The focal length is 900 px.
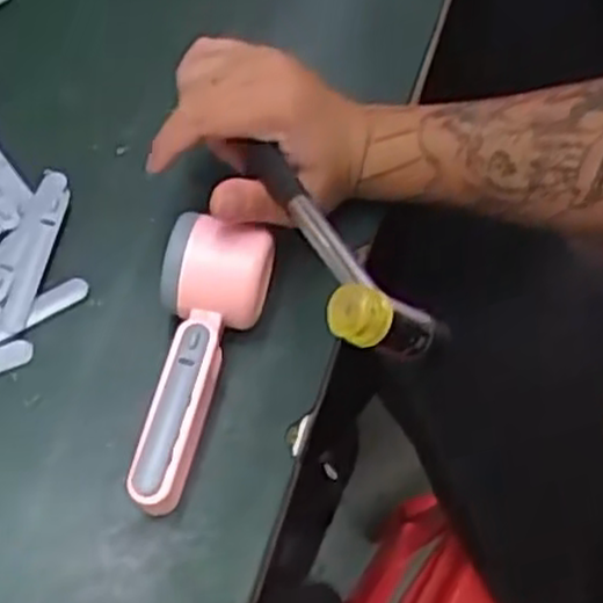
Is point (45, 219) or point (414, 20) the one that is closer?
point (45, 219)

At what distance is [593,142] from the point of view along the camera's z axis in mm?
512

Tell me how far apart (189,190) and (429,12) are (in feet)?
0.785

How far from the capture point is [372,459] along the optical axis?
124.4cm

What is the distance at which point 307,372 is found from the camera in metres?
0.535

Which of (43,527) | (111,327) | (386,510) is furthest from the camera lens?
(386,510)

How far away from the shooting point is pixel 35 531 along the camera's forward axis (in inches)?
18.82

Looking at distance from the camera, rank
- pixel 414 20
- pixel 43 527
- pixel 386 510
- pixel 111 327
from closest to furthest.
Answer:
pixel 43 527
pixel 111 327
pixel 414 20
pixel 386 510

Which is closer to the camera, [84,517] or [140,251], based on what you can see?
[84,517]

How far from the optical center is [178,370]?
46.8 cm

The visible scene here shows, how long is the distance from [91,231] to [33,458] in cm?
14.9

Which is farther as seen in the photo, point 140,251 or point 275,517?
point 140,251

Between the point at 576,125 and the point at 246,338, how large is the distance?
21.8 cm

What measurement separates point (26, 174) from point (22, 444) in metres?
0.172

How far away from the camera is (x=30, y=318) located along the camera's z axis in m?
0.527

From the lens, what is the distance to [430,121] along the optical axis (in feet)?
1.757

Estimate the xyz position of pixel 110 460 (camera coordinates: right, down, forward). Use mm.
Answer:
(-107, 89, 493)

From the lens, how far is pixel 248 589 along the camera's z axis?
470 millimetres

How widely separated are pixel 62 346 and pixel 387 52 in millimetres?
337

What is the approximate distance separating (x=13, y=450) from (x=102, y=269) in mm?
124

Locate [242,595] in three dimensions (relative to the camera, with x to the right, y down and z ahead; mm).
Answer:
(-31, 157, 469)

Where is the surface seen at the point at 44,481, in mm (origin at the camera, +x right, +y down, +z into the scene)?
(-143, 101, 490)

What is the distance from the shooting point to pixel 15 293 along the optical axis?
20.81 inches
